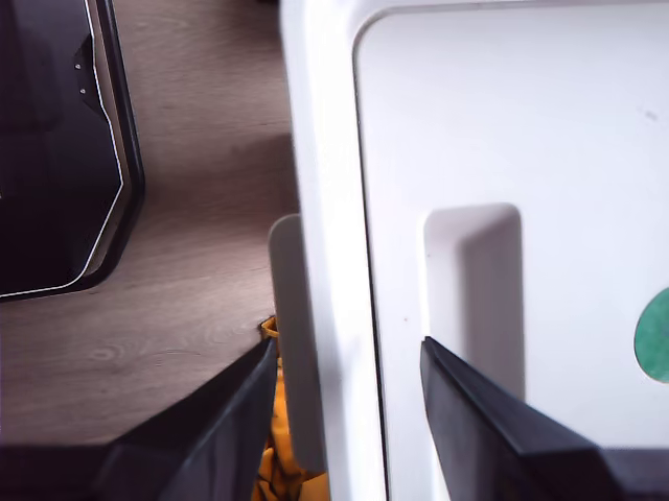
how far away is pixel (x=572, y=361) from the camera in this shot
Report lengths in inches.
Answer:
about 6.3 inches
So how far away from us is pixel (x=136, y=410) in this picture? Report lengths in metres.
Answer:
about 0.824 metres
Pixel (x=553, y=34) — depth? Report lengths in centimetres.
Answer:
about 13.9 centimetres
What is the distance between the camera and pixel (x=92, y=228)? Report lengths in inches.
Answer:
about 25.9 inches
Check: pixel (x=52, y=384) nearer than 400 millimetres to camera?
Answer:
no
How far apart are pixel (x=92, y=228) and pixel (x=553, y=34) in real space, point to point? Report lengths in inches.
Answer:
about 25.9 inches
